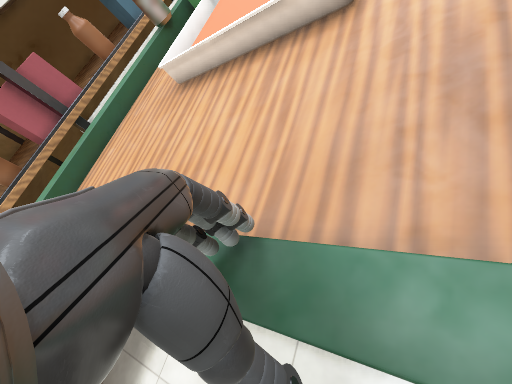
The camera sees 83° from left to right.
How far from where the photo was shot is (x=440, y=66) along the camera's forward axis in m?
0.24

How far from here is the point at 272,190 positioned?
0.933 ft

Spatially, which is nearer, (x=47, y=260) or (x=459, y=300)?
(x=47, y=260)

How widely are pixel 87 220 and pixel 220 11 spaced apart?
69.0 centimetres

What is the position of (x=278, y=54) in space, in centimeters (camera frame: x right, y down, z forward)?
(3.3, -20.3, 42.9)

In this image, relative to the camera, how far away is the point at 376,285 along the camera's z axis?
5.11 inches

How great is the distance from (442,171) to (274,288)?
138mm

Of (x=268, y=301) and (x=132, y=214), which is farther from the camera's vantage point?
(x=268, y=301)

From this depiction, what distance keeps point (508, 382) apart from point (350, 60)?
1.004ft

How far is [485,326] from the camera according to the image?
0.10m

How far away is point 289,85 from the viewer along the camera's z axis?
36.6cm

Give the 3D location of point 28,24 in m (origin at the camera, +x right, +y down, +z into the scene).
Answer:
(-1.268, -0.933, 1.616)

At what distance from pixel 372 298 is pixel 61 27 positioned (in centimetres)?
226.4

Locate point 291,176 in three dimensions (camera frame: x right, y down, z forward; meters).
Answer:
(0.034, -0.015, 0.279)

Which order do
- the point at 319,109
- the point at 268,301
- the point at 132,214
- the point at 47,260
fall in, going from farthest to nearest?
the point at 319,109
the point at 268,301
the point at 132,214
the point at 47,260

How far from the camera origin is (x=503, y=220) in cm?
16.1

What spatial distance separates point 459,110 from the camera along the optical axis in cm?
21.1

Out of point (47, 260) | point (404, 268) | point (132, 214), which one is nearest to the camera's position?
point (47, 260)

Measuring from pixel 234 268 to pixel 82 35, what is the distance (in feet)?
4.56

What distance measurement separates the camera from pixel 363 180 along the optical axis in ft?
0.75

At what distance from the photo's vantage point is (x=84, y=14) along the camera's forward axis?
1832 millimetres

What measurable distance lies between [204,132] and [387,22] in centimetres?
27.1

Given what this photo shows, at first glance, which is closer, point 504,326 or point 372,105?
point 504,326
